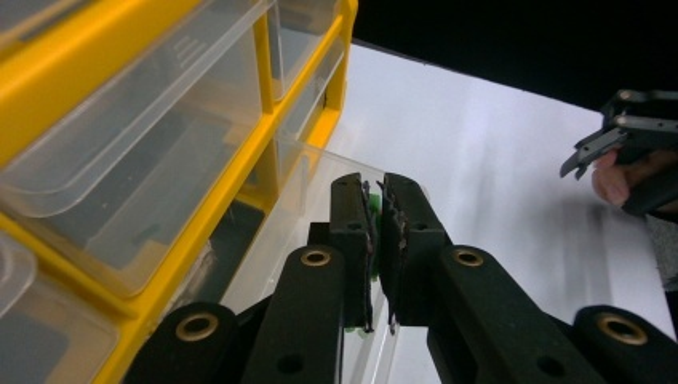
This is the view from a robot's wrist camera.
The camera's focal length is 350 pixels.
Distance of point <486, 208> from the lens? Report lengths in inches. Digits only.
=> 12.8
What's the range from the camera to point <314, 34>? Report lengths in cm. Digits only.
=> 22.5
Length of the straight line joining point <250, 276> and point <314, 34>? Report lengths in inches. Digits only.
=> 6.1
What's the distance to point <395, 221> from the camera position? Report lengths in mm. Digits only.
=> 87
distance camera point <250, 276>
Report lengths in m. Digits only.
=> 0.186
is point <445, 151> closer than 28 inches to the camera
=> Yes.
